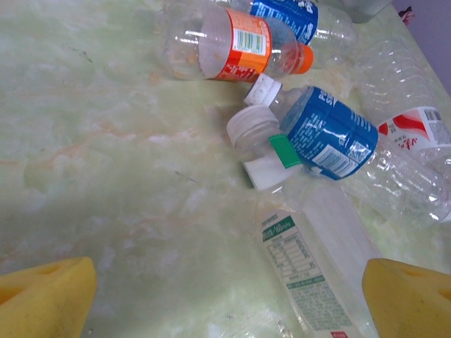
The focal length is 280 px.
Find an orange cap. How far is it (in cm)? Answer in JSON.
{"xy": [306, 59], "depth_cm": 27.7}
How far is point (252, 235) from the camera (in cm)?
21.8
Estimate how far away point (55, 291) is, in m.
0.074
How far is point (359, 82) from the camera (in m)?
0.384
